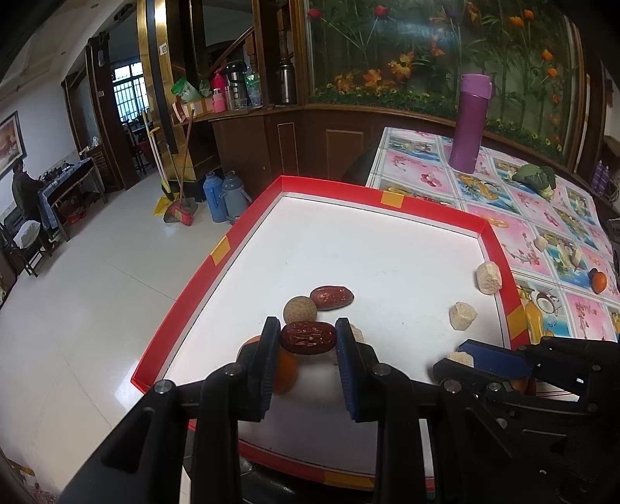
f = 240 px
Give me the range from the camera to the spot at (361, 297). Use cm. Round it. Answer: The camera is 18 centimeters from the spot at (361, 297).
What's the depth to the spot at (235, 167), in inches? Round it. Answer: About 59 inches from the camera.
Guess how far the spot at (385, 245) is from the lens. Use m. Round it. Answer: Approximately 0.22 meters.
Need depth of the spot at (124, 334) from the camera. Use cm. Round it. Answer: I'd estimate 99 centimeters.
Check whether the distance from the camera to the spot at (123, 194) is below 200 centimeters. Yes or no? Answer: no
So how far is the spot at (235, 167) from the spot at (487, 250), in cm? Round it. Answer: Looks like 159 centimeters.
